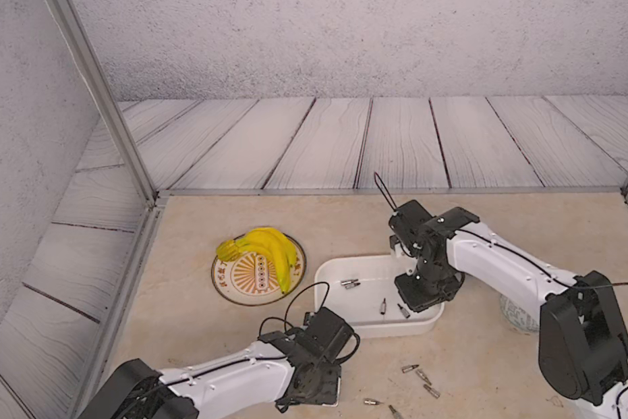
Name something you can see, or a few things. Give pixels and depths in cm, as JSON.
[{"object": "yellow banana bunch", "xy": [282, 252], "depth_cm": 103.3}, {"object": "patterned round plate", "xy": [250, 279], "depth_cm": 106.4}, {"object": "chrome bit upper pair", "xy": [434, 392], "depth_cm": 90.3}]
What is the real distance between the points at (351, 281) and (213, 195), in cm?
43.3
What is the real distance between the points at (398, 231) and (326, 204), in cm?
41.8
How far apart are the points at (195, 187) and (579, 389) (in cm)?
100.4
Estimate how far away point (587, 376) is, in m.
0.57
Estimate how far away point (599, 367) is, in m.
0.58
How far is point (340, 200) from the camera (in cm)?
122.3
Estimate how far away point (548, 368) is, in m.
0.60
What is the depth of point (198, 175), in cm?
124.0
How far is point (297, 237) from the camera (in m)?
1.13
